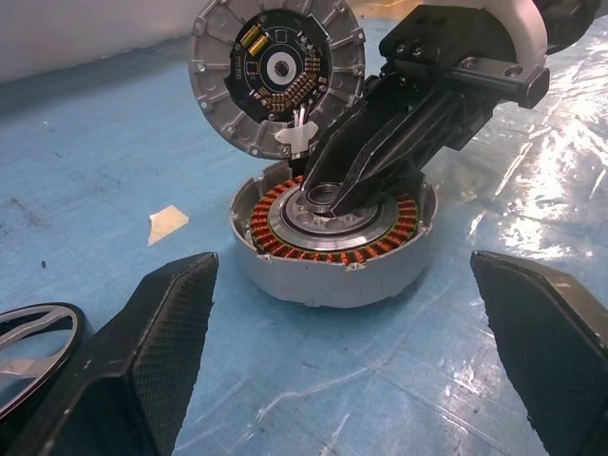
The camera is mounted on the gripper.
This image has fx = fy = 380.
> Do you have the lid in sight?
yes
